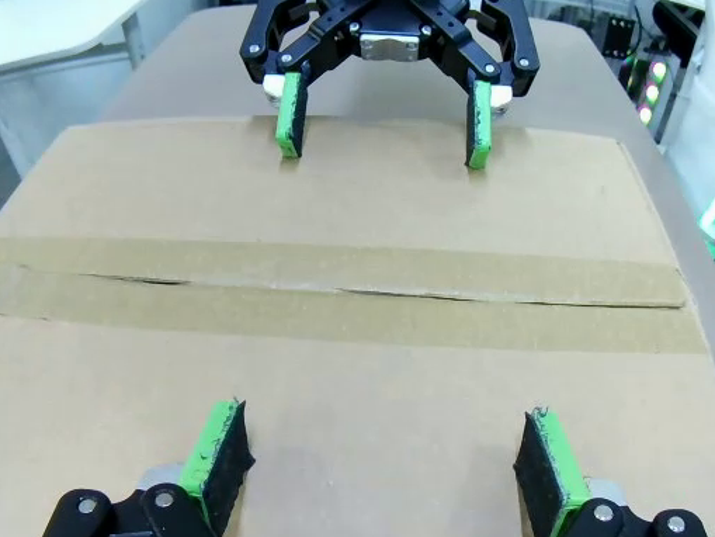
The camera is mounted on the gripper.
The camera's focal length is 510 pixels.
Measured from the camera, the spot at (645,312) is 0.182 m away.
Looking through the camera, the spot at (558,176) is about 0.239 m away.
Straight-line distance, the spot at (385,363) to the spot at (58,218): 0.183 m.
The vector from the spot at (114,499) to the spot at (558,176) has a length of 0.236 m.
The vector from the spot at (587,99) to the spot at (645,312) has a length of 0.393 m.
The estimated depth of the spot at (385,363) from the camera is 0.171 m.
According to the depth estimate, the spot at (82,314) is 0.189 m from the camera.
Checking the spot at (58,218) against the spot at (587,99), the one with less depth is the spot at (58,218).
